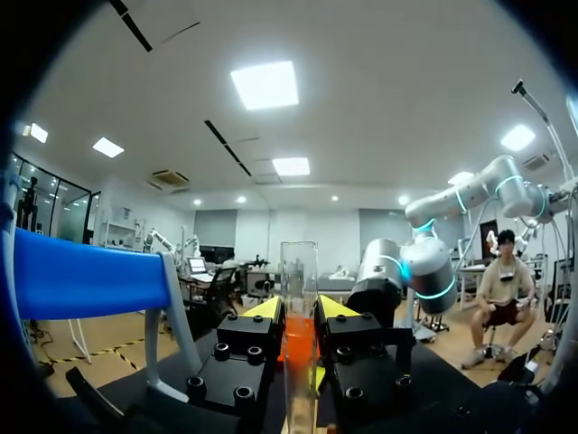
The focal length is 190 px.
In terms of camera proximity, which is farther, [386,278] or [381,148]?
[381,148]

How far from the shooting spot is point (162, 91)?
1254 millimetres

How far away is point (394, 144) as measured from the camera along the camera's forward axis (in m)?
2.382

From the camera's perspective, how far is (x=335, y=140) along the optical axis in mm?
2484

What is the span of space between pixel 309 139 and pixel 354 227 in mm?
3401

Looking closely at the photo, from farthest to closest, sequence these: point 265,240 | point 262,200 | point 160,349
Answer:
point 265,240, point 262,200, point 160,349

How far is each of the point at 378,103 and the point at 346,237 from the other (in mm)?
3995

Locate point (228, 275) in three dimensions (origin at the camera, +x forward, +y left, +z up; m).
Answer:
(1.638, 0.636, -0.446)

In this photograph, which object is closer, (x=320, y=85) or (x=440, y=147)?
(x=320, y=85)

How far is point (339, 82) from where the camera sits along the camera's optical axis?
57.03 inches

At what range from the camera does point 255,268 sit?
4.379 meters

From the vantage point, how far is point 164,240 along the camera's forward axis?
220.4cm

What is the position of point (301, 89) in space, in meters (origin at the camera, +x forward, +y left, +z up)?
(1.582, -0.027, 1.379)

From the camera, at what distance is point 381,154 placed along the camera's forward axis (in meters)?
2.705

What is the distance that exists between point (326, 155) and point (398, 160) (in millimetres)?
1269

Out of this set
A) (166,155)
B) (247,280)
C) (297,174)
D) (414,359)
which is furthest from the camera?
(247,280)

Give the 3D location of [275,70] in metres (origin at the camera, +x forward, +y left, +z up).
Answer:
(1.261, 0.207, 1.374)

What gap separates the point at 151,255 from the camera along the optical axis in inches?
7.57

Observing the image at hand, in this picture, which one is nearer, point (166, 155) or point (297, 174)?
point (166, 155)

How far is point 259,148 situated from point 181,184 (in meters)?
2.418

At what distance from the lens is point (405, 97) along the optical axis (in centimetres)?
146.0

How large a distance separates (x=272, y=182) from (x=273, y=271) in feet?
6.450

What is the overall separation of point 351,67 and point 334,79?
222 mm
